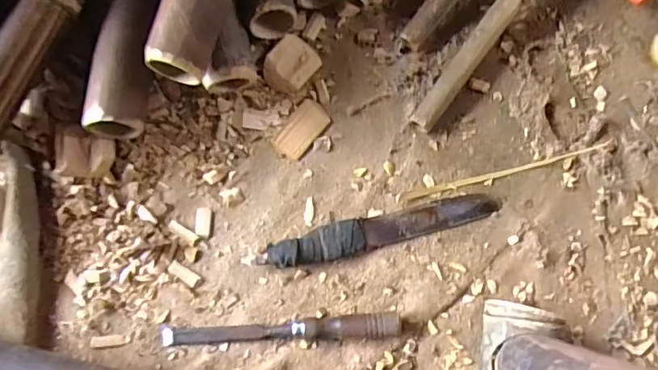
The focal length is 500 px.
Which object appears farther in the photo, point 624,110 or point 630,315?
point 624,110

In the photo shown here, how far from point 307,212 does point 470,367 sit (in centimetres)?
23.6

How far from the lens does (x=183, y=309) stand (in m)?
0.528

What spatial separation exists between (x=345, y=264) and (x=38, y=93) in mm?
370

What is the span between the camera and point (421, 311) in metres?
0.532

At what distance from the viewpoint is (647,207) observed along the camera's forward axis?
55.3 centimetres

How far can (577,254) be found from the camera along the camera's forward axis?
1.786 ft

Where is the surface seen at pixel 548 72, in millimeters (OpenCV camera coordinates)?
(257, -132, 589)

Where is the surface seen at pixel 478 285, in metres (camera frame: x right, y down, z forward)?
(0.160, 0.107, 0.536)

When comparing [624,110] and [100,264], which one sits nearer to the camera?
[100,264]

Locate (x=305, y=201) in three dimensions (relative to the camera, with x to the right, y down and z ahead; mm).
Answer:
(-26, 18, 556)

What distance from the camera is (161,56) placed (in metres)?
0.450

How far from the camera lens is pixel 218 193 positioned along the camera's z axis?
552 millimetres

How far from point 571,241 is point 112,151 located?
0.504 meters

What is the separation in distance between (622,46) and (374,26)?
0.299 meters

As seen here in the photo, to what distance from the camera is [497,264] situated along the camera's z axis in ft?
1.778

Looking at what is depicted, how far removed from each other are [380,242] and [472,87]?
8.28 inches

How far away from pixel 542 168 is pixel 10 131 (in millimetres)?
564

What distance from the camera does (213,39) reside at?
1.604 feet

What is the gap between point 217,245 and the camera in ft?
1.786
